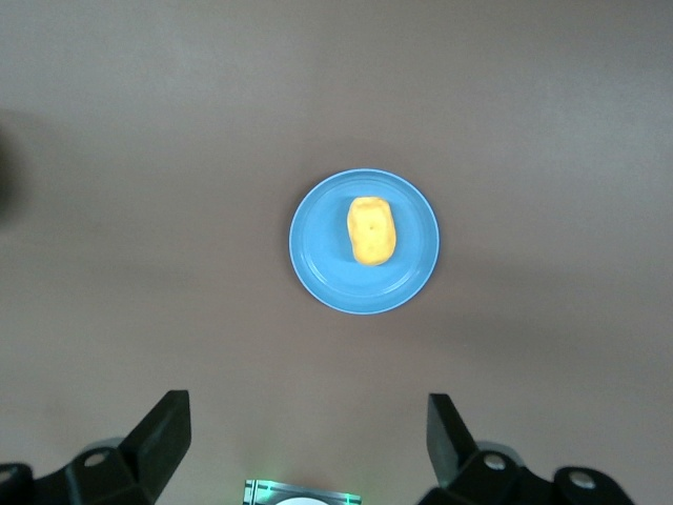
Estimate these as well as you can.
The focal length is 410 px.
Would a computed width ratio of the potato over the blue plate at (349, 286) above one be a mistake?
yes
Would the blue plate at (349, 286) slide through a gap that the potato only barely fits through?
no
